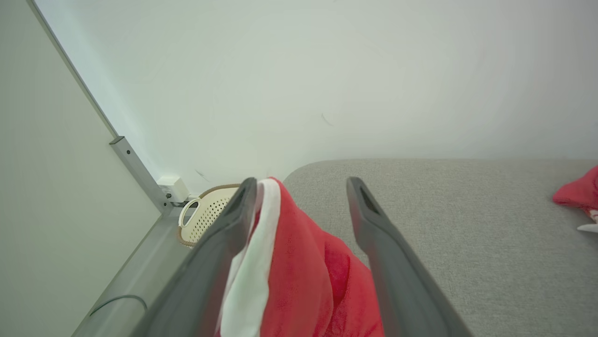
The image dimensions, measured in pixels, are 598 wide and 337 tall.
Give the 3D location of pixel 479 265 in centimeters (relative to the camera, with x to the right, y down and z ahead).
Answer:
(16.9, 9.7, 20.3)

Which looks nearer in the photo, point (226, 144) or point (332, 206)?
point (332, 206)

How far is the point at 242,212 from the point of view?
0.084 metres

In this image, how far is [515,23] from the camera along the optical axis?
0.340 m

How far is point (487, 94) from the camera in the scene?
40.4 cm

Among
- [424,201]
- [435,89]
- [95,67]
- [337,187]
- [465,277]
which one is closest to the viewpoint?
[465,277]

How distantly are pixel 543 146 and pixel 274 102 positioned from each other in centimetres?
55.3

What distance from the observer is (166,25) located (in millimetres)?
452

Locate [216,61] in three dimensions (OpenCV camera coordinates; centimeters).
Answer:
(-16.9, -20.8, 47.3)

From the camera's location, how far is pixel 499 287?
0.185 m

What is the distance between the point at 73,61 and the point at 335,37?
632mm

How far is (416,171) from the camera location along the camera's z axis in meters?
0.335

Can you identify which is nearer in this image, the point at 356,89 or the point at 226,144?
the point at 356,89

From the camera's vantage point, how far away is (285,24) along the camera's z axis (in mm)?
411

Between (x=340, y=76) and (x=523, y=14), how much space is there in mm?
299

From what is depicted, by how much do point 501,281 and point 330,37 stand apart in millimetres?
411

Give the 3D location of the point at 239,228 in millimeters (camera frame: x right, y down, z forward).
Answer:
(-21, 24, 81)

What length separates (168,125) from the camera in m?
0.589

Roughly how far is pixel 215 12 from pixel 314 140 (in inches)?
12.60

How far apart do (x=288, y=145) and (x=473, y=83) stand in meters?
0.385

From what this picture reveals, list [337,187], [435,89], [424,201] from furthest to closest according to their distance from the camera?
[435,89], [337,187], [424,201]

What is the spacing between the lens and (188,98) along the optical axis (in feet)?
1.754

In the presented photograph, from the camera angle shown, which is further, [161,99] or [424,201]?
[161,99]
